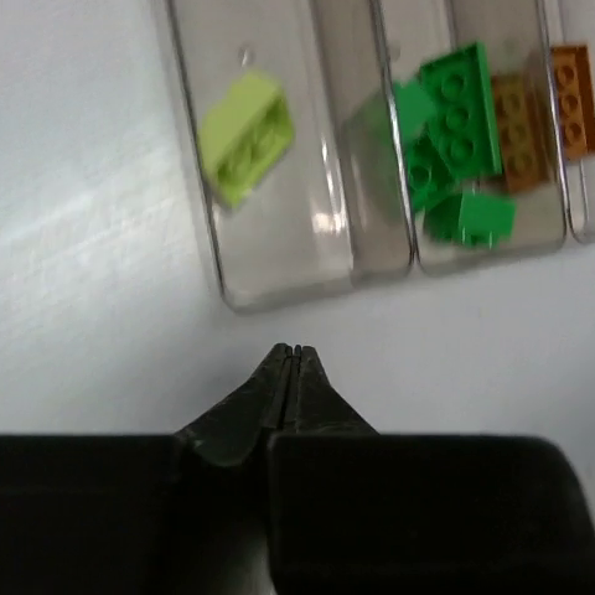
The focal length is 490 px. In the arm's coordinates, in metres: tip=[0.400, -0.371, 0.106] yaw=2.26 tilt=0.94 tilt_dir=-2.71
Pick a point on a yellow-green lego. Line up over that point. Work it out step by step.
Yellow-green lego: at (248, 129)
Where the gripper would land: (240, 339)
Gap right in the image ≈ -0.004 m
Gap up in the image ≈ 0.086 m
Image right, in the arm's axes = (cos(yaw), sin(yaw)) = (cos(2.26), sin(2.26)) = (-0.636, 0.772)
Image up, in the arm's axes = (-sin(yaw), cos(yaw)) = (-0.772, -0.636)
Move = gap right × image right + gap up × image up = -0.004 × (-0.636, 0.772) + 0.086 × (-0.772, -0.636) = (-0.064, -0.058) m
Target = tip + move = (0.400, -0.371) + (-0.064, -0.058) = (0.336, -0.429) m
Length of the move = √((-0.064)² + (-0.058)²) = 0.086 m
Already lined up (within 0.02 m)? 0.086 ≥ 0.02, so no
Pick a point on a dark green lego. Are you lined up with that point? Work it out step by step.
Dark green lego: at (465, 136)
Where the gripper would land: (240, 339)
Gap right in the image ≈ 0.108 m
Gap up in the image ≈ 0.101 m
Image right, in the arm's axes = (cos(yaw), sin(yaw)) = (cos(2.26), sin(2.26)) = (-0.636, 0.772)
Image up, in the arm's axes = (-sin(yaw), cos(yaw)) = (-0.772, -0.636)
Move = gap right × image right + gap up × image up = 0.108 × (-0.636, 0.772) + 0.101 × (-0.772, -0.636) = (-0.147, 0.019) m
Target = tip + move = (0.400, -0.371) + (-0.147, 0.019) = (0.253, -0.352) m
Length of the move = √((-0.147)² + 0.019²) = 0.148 m
Lined up (within 0.02 m)? 0.148 ≥ 0.02, so no
